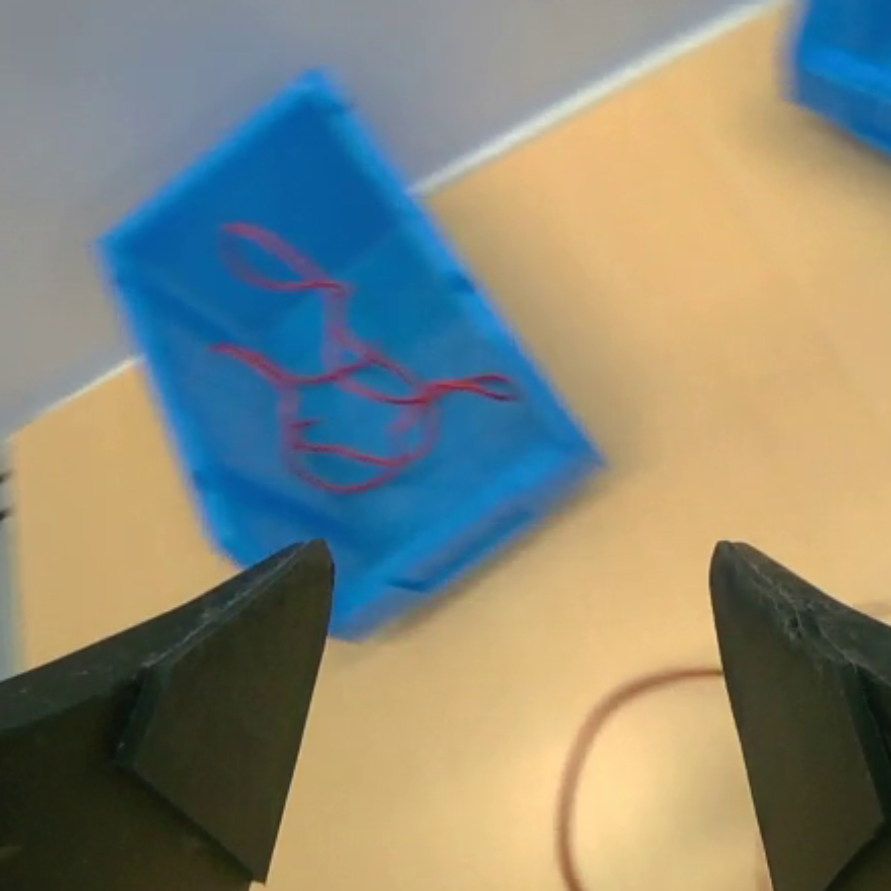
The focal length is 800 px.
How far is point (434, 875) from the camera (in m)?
0.362
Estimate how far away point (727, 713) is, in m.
0.346
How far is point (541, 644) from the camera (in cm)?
38.2
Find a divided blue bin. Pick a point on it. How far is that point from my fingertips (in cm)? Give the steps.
Where the fingertips would meet: pixel (519, 555), depth ≈ 14.9 cm
Divided blue bin: pixel (304, 173), depth ≈ 42.7 cm
Ahead = object depth − fingertip depth = 42.7 − 14.9 = 27.8 cm
Right of the fingertips ≈ -12.7 cm
Down from the fingertips ≈ -17.7 cm
Total distance = √(ahead² + right² + down²) = √(27.8² + (-12.7)² + (-17.7)²) = 35.3 cm
